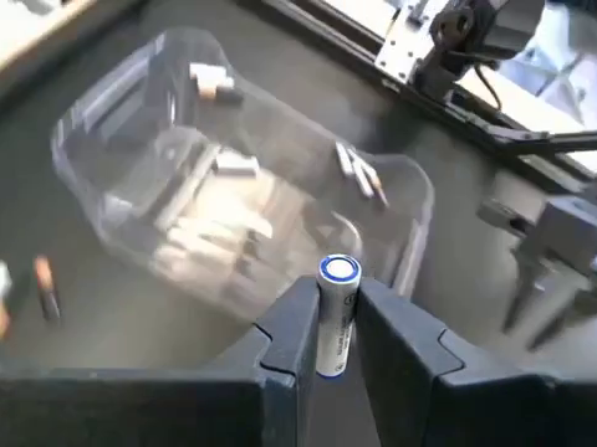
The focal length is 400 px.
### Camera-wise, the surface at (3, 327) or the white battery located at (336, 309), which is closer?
The white battery located at (336, 309).

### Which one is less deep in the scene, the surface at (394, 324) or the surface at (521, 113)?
The surface at (394, 324).

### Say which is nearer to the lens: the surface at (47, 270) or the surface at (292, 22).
The surface at (47, 270).

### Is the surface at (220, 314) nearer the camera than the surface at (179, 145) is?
Yes.

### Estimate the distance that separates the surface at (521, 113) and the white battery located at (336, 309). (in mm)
612 millimetres.

